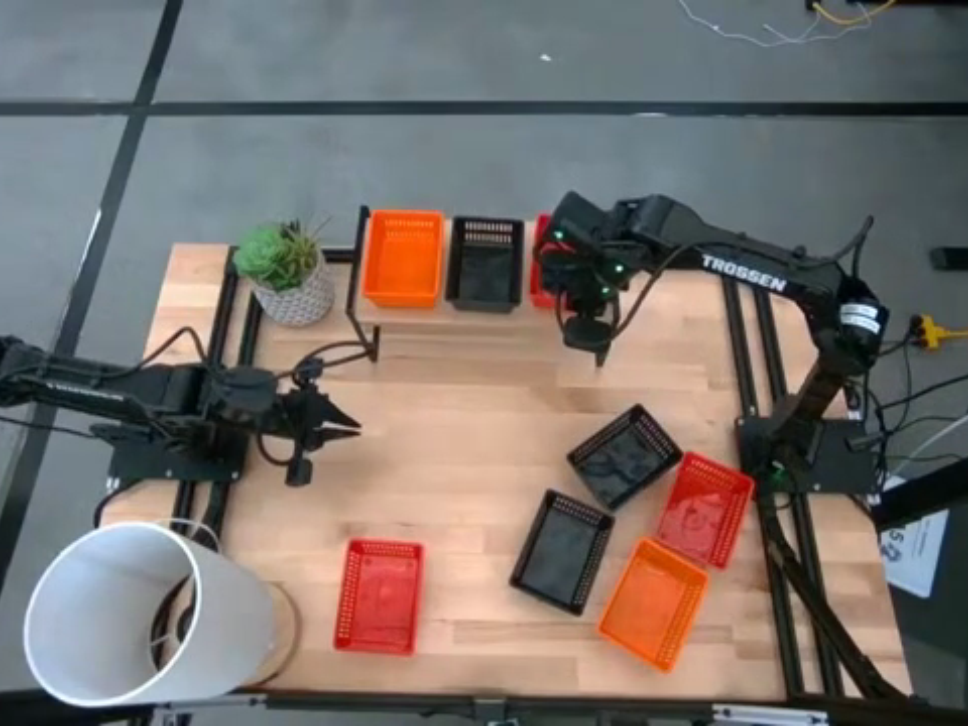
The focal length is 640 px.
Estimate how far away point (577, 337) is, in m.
0.851
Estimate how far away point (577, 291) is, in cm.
85.1
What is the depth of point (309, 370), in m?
0.913
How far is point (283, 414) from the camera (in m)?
0.859
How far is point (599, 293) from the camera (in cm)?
84.9
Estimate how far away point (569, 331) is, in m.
0.858
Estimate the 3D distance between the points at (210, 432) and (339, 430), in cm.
18.7
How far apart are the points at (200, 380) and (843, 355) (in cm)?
76.8
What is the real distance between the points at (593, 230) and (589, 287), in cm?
9.6
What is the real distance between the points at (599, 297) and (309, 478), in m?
0.459
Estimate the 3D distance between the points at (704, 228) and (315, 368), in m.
0.548
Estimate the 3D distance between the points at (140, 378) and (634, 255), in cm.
62.2
